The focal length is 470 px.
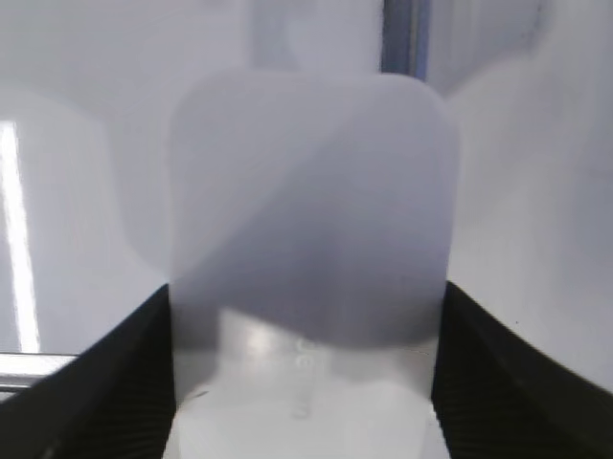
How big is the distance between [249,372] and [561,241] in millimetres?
165

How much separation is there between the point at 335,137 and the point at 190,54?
0.387ft

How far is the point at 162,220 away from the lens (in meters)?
0.21

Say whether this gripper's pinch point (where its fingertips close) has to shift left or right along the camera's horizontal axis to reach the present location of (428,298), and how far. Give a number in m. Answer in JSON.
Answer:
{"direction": "right", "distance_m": 0.029}

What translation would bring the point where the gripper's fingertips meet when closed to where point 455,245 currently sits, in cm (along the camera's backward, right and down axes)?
(-9.2, 6.7, -1.0)

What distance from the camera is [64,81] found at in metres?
0.20

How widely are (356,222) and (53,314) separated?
17.7cm

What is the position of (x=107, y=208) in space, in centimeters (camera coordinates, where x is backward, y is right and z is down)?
(-20.7, -8.8, -0.1)

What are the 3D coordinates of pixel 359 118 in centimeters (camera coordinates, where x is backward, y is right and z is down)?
(-9.9, 1.1, -2.0)

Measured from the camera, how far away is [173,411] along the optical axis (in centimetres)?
10.6

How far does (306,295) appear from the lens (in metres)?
0.10

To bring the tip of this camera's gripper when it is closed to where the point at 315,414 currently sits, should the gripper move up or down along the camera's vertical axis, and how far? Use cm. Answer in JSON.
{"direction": "down", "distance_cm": 2.2}

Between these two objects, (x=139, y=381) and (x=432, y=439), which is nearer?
(x=139, y=381)

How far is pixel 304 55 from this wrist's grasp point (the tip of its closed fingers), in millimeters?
112

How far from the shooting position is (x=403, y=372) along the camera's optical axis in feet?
0.36

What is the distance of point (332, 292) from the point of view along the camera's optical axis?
104mm

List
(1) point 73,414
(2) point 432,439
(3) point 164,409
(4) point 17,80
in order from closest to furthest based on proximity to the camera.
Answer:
(1) point 73,414, (3) point 164,409, (4) point 17,80, (2) point 432,439

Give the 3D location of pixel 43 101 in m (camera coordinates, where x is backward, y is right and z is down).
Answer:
(-0.198, -0.111, -0.046)

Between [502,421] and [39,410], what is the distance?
7.1 cm

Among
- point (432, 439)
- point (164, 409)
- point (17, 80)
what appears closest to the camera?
point (164, 409)

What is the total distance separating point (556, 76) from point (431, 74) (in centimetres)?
5.2

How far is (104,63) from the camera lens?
0.19 meters

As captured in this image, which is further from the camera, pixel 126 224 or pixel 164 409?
pixel 126 224

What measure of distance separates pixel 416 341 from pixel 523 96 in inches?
5.36

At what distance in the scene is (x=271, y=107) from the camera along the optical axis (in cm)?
9.8

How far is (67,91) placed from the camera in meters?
0.20

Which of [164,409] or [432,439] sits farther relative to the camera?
[432,439]
